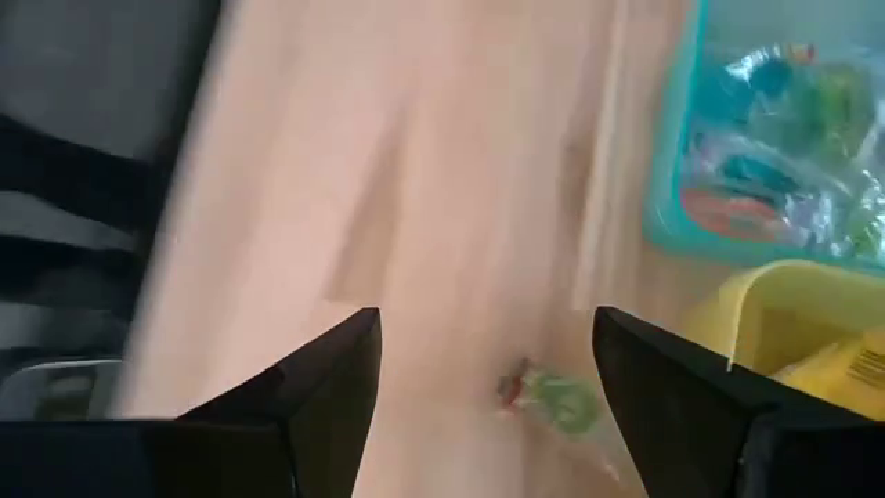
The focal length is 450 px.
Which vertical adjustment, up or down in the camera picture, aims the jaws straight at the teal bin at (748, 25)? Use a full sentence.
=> Seen from the hand camera, aiming at the teal bin at (748, 25) calls for a shift up.
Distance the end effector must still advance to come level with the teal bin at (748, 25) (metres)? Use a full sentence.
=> The fingertips would come level with the teal bin at (748, 25) after a forward move of 0.127 metres.
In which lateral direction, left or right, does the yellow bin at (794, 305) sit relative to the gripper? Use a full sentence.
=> With the gripper as reference, the yellow bin at (794, 305) sits to the right.
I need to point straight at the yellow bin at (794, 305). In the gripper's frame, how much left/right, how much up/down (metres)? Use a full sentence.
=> It's 0.135 metres to the right and 0.033 metres down in the gripper's frame.
